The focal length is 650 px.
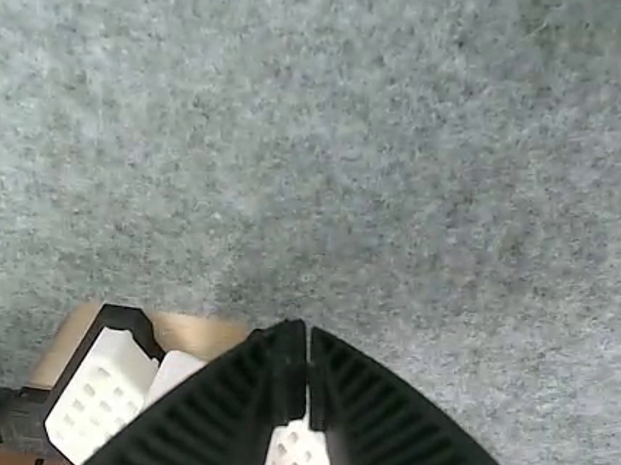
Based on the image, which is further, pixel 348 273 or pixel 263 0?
pixel 348 273

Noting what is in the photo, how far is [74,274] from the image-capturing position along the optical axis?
225 mm

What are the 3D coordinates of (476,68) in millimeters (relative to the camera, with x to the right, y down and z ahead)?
(42, -41, 162)

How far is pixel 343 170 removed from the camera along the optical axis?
18.5cm

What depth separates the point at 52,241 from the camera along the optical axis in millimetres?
219

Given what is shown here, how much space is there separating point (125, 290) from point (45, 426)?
68 mm

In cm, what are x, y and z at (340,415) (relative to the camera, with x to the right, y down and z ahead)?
(0.5, 3.0, 10.7)

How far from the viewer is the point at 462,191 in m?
0.182

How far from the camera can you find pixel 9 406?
0.889 ft

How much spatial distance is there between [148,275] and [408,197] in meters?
0.091

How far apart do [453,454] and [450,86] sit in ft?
0.331

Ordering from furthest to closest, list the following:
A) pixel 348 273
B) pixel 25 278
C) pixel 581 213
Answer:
pixel 25 278 → pixel 348 273 → pixel 581 213

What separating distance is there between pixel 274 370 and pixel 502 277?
0.102 meters

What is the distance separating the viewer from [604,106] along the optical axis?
6.34 inches

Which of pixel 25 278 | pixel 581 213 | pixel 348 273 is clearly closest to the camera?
pixel 581 213

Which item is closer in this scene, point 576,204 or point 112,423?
point 576,204

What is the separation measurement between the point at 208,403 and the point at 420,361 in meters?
0.127

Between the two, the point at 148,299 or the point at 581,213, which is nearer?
the point at 581,213

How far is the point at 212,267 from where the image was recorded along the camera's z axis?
0.213 metres

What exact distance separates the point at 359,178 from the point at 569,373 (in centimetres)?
9.9

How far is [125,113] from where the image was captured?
18.7cm

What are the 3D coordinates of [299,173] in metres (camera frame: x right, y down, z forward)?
(-0.003, -0.017, 0.188)

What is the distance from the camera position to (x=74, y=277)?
22.6cm
